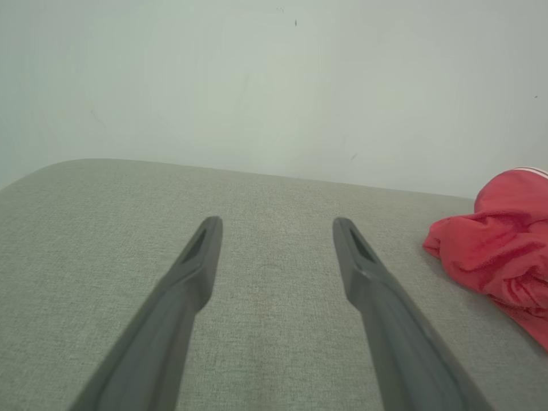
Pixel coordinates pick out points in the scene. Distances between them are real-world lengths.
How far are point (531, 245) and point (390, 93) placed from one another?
46.0 cm

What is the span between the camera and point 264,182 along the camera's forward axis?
0.440 meters

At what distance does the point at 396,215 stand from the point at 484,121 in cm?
45.0

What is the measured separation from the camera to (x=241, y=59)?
561 mm

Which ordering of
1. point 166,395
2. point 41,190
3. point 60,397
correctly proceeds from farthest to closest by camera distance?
point 41,190 → point 60,397 → point 166,395

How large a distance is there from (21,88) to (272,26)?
537 millimetres

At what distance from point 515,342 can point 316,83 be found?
0.531 m

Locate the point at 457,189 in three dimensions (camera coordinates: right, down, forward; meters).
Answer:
(0.472, -0.042, 0.715)

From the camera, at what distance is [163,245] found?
0.271 meters

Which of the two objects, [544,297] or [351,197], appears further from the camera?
[351,197]

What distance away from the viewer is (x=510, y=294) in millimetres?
232

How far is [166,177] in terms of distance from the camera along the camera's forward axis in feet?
1.361

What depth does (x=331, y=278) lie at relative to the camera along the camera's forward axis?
0.261 metres

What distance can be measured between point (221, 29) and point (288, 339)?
561mm

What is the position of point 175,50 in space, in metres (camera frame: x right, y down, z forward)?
(-0.193, -0.305, 0.548)

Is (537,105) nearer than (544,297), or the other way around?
(544,297)

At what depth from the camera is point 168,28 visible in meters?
0.530

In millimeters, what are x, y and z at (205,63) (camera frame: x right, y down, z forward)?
(-137, -284, 561)

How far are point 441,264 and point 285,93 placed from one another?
44.7cm

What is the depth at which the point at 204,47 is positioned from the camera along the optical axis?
54.8 centimetres

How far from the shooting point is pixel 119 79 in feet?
1.853

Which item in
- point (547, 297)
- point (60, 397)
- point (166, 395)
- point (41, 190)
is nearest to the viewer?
point (166, 395)
